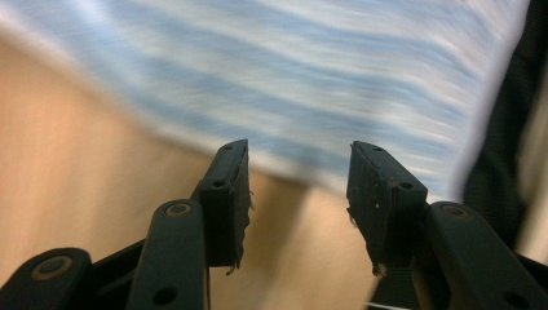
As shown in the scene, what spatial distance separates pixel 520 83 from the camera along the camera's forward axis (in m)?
0.156

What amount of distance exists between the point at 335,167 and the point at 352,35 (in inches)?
2.65

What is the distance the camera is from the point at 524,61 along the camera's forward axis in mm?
155

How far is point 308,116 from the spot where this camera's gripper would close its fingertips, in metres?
0.041

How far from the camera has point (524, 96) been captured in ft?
0.514

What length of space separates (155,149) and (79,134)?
0.120 ft

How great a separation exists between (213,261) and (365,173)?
53mm

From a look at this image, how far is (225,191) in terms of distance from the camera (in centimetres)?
7.4

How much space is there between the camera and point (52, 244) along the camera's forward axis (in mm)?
141

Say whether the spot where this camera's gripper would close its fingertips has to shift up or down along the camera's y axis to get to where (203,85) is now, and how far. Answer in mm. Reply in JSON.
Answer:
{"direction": "up", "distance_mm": 42}

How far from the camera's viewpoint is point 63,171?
0.449 ft

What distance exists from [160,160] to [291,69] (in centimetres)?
8.0

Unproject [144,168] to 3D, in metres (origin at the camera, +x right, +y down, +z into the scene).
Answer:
(-0.065, 0.007, 0.139)

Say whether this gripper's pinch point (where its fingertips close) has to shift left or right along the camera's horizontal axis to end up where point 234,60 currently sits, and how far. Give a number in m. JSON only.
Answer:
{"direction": "left", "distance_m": 0.029}

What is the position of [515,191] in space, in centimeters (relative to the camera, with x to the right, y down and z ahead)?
(14.2, 2.2, 16.4)

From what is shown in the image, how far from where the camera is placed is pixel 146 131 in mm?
138

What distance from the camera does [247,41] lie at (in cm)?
13.7

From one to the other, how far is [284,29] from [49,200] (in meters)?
0.144

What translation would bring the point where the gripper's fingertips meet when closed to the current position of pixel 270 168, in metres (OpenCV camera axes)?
(-0.011, -0.001, 0.031)

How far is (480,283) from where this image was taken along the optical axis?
0.050 meters

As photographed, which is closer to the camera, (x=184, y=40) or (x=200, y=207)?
(x=200, y=207)

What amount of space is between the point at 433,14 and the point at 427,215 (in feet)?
0.398

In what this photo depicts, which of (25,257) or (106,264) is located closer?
(106,264)

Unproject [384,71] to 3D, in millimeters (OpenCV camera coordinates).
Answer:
(57, -43, 144)

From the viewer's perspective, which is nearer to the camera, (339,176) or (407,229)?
(407,229)
